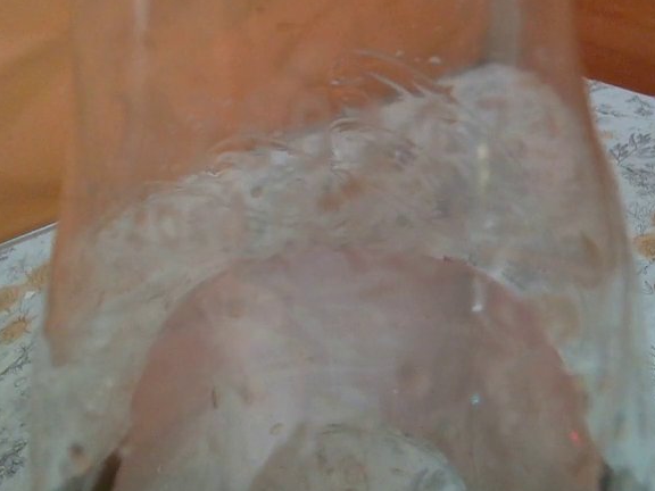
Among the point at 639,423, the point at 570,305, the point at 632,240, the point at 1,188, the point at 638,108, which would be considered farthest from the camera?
the point at 638,108

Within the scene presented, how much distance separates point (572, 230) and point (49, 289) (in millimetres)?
396

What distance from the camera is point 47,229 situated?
398 millimetres

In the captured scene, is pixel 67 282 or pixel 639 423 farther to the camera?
pixel 67 282

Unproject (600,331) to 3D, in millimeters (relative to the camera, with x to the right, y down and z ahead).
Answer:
(169, 53, 267)

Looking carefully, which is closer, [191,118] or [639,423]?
[639,423]

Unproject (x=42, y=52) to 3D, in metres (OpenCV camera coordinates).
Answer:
(-0.232, -0.157, 0.366)

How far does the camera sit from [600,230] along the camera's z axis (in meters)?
0.340

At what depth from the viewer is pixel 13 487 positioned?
0.226m

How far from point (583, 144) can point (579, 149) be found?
0.044 ft

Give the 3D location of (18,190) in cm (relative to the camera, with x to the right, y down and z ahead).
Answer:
(-27.7, -4.9, 40.3)

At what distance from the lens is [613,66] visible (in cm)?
55.1

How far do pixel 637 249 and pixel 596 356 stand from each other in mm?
105

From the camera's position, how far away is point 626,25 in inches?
20.55

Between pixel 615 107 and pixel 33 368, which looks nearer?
pixel 33 368

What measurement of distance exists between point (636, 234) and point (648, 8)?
0.349 m

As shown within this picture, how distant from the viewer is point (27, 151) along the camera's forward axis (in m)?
0.393

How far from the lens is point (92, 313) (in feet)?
0.960

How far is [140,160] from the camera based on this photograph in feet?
1.197

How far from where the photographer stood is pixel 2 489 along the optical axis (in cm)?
22.6

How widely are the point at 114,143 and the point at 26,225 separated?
130 millimetres

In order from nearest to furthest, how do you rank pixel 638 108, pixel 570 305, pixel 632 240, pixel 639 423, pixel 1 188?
pixel 639 423, pixel 570 305, pixel 632 240, pixel 1 188, pixel 638 108

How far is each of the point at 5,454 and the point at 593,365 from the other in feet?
1.078
